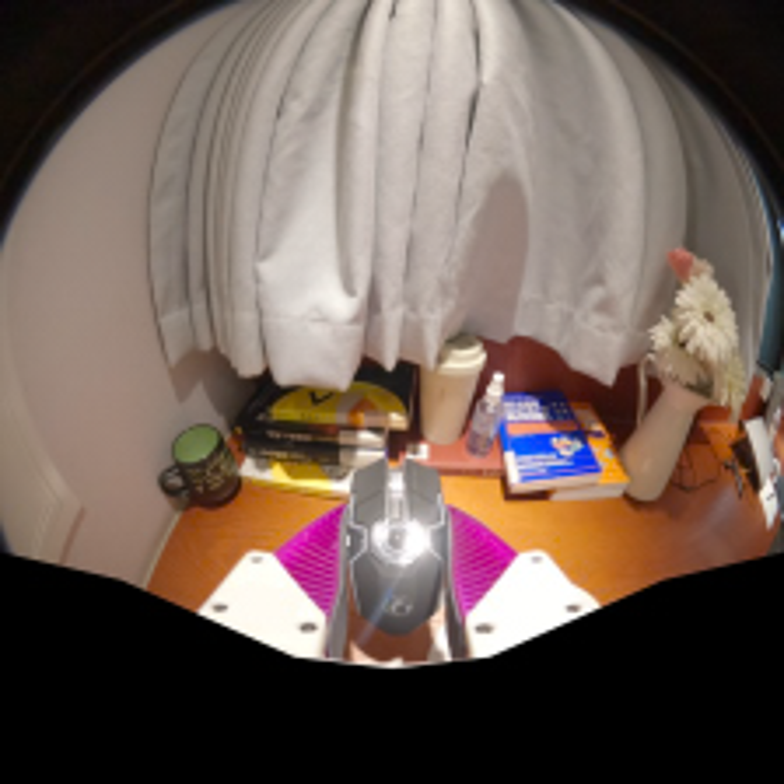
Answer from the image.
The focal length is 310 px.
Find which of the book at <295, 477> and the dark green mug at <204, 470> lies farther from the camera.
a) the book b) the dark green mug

a

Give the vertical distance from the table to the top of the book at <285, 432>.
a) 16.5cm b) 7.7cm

b

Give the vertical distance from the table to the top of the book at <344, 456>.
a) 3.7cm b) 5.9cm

b

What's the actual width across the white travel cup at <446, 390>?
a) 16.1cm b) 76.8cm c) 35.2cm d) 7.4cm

d

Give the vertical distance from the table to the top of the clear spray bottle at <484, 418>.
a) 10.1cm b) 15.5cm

b

